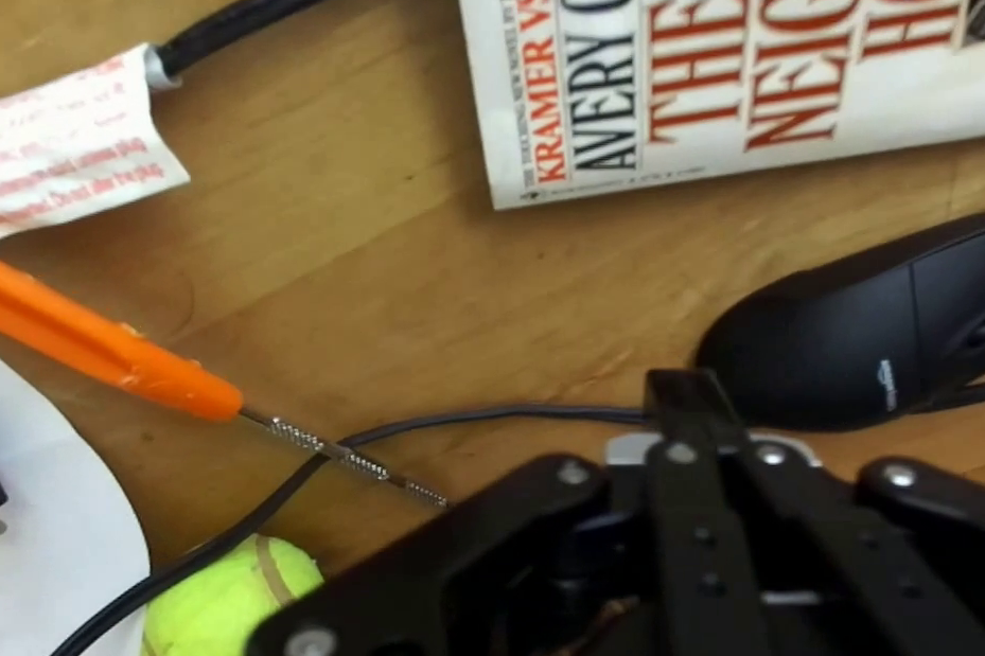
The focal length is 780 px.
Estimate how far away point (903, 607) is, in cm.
8.5
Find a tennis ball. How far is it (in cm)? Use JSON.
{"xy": [223, 621], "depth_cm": 24.6}
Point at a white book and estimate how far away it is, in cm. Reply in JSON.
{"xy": [785, 50], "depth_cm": 17.4}
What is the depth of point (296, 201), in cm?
20.8
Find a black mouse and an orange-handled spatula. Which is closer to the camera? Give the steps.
Black mouse: at (869, 325), depth ~ 22.1 cm
Orange-handled spatula: at (41, 303), depth ~ 18.6 cm
Compare the depths: 18.6 < 22.1
Closer: orange-handled spatula
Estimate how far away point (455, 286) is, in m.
0.230
